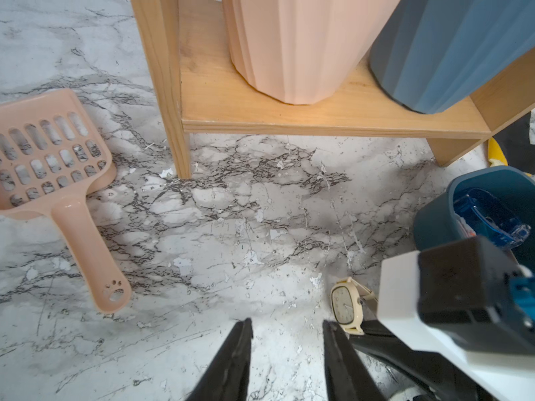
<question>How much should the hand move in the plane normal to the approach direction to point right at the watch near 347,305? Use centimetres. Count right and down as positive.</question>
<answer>(5.2, 6.8)</answer>
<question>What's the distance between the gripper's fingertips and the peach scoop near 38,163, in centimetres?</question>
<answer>24.9</answer>
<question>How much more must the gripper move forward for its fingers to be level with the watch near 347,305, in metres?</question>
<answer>0.070</answer>
